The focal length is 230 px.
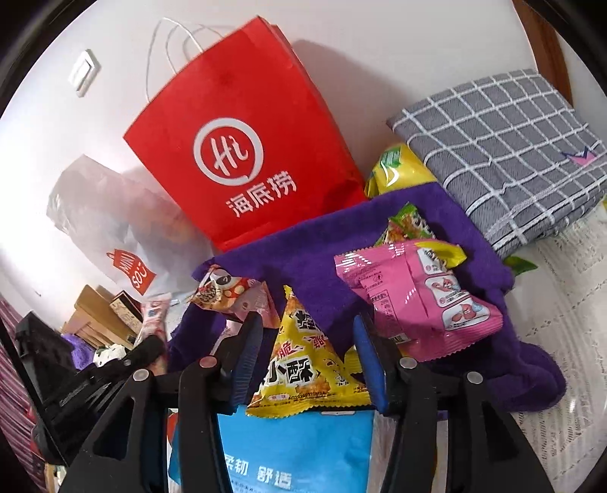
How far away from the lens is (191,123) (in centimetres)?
20.1

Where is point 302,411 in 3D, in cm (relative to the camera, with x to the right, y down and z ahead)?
(-0.3, 8.0, 10.4)

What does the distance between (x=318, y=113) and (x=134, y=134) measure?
22.7 cm

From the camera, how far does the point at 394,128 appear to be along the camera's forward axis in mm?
253

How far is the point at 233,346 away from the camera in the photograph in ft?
0.29

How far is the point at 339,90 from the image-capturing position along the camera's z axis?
269mm

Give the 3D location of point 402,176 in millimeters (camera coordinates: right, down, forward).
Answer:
(107, -93, 239)

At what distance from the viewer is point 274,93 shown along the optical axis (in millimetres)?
183

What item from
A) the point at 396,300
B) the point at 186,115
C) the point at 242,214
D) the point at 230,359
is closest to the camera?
the point at 230,359

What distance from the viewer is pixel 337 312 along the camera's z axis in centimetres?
20.9

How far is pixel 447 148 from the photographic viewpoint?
0.659ft

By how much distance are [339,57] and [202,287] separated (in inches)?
13.55

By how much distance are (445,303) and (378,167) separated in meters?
0.20

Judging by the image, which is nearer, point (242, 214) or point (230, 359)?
point (230, 359)

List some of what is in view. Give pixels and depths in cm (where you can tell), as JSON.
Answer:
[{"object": "folded grey checked cloth", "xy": [508, 151]}, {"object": "yellow triangular snack", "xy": [304, 363], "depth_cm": 10.8}, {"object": "yellow bag", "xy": [395, 171], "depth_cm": 24.6}, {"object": "small red-and-pink packet", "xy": [231, 295], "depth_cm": 22.3}, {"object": "pink snack bag", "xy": [417, 300], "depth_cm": 11.3}, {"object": "green packet", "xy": [407, 223], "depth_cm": 16.4}]

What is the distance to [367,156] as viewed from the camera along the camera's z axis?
0.33m

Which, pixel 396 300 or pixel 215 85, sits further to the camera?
pixel 215 85

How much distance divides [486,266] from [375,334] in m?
0.10
